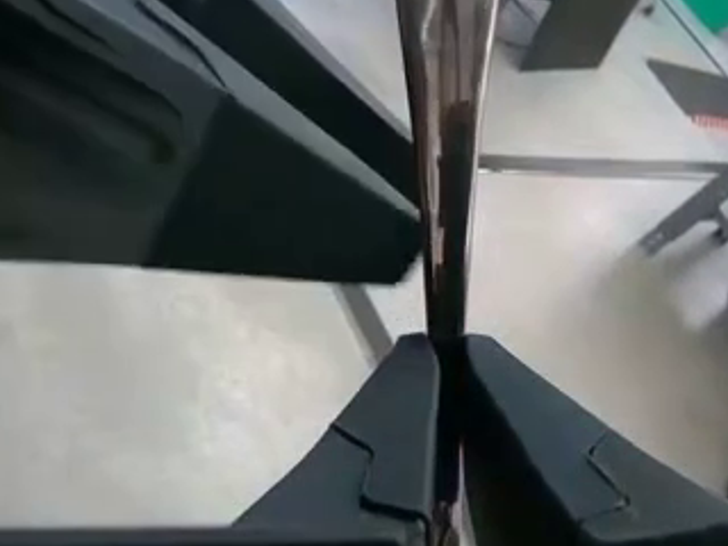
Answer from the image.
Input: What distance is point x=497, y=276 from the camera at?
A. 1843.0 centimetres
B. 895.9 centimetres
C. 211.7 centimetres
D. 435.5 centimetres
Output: C. 211.7 centimetres
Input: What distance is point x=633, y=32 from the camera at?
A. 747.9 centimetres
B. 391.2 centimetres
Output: B. 391.2 centimetres
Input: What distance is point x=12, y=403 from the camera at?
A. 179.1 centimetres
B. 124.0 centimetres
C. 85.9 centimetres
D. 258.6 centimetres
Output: B. 124.0 centimetres
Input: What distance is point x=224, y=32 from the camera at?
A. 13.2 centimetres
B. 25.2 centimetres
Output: A. 13.2 centimetres
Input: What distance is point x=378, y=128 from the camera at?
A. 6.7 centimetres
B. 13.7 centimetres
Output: B. 13.7 centimetres
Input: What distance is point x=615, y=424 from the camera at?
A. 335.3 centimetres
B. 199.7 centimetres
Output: B. 199.7 centimetres
